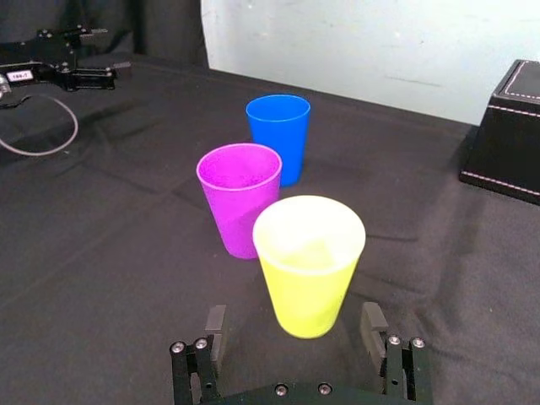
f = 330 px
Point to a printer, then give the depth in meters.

Not in this picture

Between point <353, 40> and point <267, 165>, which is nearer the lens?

point <267, 165>

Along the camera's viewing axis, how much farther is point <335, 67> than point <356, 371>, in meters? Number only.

0.595

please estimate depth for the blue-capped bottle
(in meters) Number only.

No blue-capped bottle in this image

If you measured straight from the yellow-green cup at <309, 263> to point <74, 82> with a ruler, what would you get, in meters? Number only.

0.333

